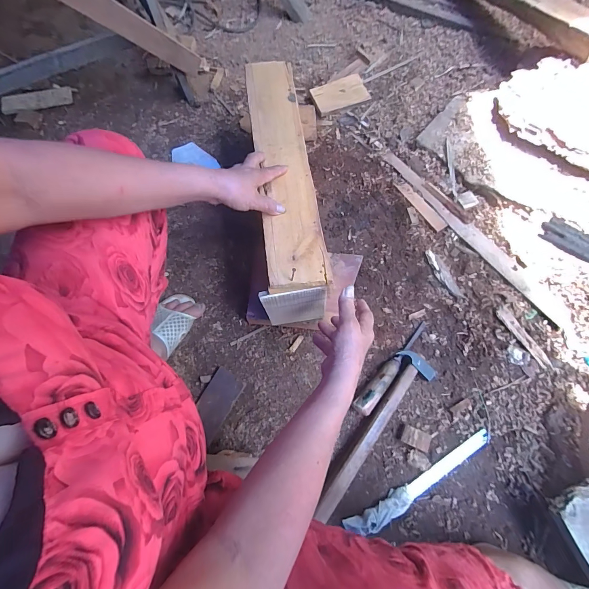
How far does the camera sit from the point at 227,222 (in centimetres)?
73.2

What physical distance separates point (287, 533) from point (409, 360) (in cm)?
42.2

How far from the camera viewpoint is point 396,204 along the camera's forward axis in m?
0.749

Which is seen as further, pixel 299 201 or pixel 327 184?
pixel 327 184

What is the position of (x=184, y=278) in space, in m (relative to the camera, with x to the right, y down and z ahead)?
(-0.240, -0.034, 0.689)

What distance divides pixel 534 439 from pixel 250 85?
85.6 cm

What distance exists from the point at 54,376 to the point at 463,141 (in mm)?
906

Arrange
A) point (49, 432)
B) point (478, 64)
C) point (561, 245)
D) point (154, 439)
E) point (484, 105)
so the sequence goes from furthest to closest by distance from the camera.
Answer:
point (478, 64)
point (484, 105)
point (561, 245)
point (154, 439)
point (49, 432)

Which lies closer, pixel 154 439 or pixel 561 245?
pixel 154 439

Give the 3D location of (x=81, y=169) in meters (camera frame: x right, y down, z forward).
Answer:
(-0.203, -0.119, 0.303)

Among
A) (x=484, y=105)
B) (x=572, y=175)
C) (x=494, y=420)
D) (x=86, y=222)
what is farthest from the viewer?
(x=484, y=105)

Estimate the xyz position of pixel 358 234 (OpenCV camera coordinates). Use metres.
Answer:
(0.148, -0.139, 0.731)

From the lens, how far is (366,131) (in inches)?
33.02

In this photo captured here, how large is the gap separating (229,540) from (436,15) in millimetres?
1390

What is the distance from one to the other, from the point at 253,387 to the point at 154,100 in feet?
2.694

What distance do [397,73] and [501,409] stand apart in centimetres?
91.7

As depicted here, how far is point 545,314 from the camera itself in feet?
2.148

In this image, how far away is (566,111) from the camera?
710mm

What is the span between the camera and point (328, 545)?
11.37 inches

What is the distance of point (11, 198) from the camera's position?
27.1cm

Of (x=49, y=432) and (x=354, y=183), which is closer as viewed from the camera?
(x=49, y=432)

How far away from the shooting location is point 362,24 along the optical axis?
0.994 metres

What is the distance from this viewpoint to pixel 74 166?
0.979 feet
